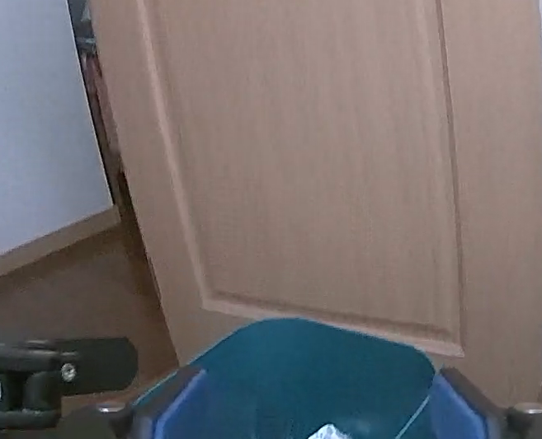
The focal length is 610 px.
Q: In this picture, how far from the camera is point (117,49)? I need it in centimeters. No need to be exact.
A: 108
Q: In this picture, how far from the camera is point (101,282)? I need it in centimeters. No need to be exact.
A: 197
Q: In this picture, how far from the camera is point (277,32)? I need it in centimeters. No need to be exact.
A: 89
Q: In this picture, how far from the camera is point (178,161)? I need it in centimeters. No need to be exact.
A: 111
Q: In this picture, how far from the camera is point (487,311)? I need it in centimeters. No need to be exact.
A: 86
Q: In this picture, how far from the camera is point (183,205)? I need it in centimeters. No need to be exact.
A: 114
